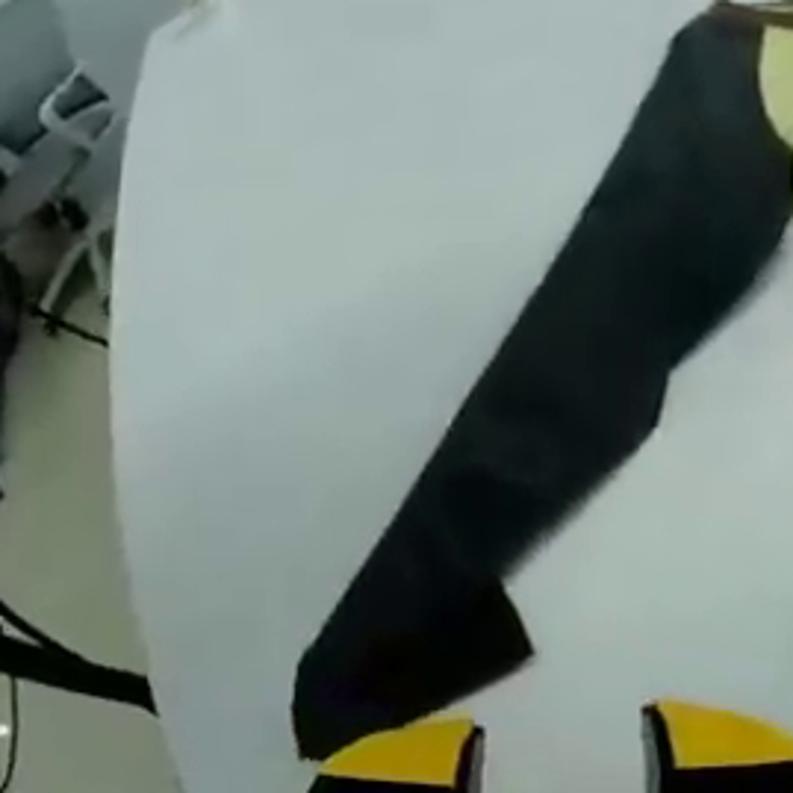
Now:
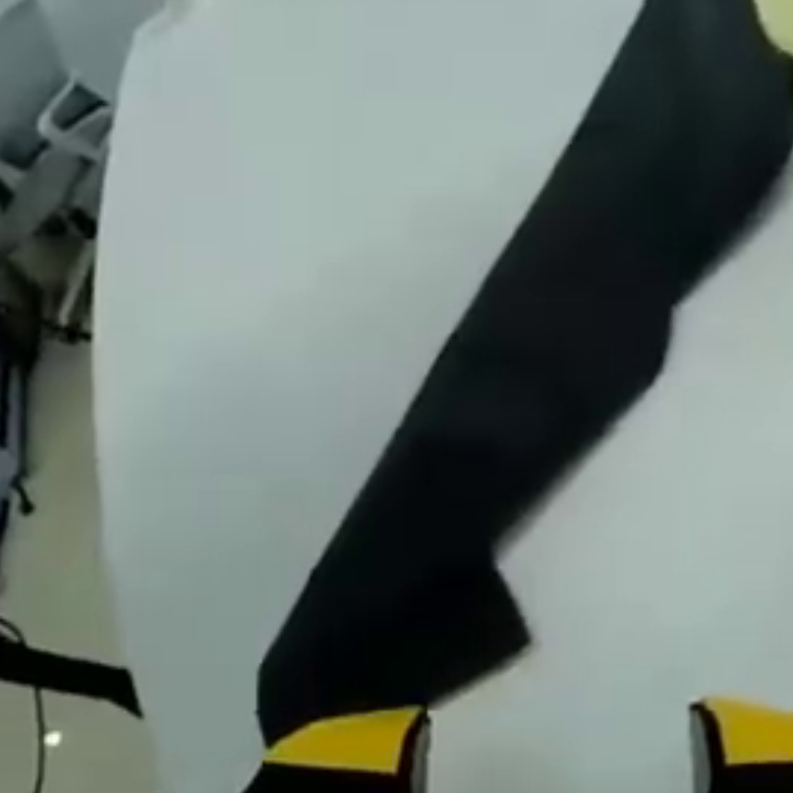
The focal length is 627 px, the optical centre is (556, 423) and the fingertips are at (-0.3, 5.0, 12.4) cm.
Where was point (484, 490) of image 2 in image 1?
[498, 524]
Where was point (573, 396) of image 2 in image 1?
[579, 444]
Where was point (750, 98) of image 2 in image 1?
[747, 181]
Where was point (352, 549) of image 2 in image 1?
[382, 573]
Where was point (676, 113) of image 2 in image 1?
[679, 191]
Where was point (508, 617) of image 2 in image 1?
[513, 633]
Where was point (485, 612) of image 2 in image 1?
[495, 630]
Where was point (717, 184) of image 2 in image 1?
[714, 260]
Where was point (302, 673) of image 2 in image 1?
[333, 685]
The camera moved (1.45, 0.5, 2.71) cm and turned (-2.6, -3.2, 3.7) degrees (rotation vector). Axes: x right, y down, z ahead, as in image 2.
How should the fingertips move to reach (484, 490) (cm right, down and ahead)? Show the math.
In image 1: (498, 524)
Lens distortion: small
Corrected for the turn = (498, 524) rotated by (2.6, 3.2, -3.7) degrees = (539, 497)
Parallax in x = 539 - 484 = 55 px
Pixels from centre = 539 - 556 = -17 px
Depth = (focal length * move right - pixels from centre * move ahead) / parallax = (627 * 1.45 - (-17) * 2.71) / 55 = (909.15 - (-46.07)) / 55 = 955.22 / 55 = 17.4 cm
Right of the camera = (x - centre x) * depth / focal length = (484 - 556) * 17.4 / 627 = -2.0 cm
Down from the camera = (y - centre y) * depth / focal length = (490 - 423) * 17.4 / 627 = 1.9 cm
From the fingertips = (right, down, depth) - fingertips = (-2.0, 1.9, 17.4) - (-0.3, 5.0, 12.4) = (-1.7, -3.1, 5.0) cm
If I closed now, would that point be between the fingertips? no
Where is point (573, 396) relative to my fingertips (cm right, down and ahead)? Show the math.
In image 1: (579, 444)
Lens distortion: small
Corrected for the turn = (579, 444) rotated by (2.6, 3.2, -3.7) degrees = (615, 413)
Parallax in x = 615 - 573 = 42 px
Pixels from centre = 615 - 556 = 59 px
Depth = (focal length * move right - pixels from centre * move ahead) / parallax = (627 * 1.45 - 59 * 2.71) / 42 = (909.15 - 159.89) / 42 = 749.26 / 42 = 17.8 cm
Right of the camera = (x - centre x) * depth / focal length = (573 - 556) * 17.8 / 627 = 0.5 cm
Down from the camera = (y - centre y) * depth / focal length = (396 - 423) * 17.8 / 627 = -0.8 cm
From the fingertips = (right, down, depth) - fingertips = (0.5, -0.8, 17.8) - (-0.3, 5.0, 12.4) = (0.8, -5.8, 5.4) cm
If I closed now, would that point be between the fingertips? no
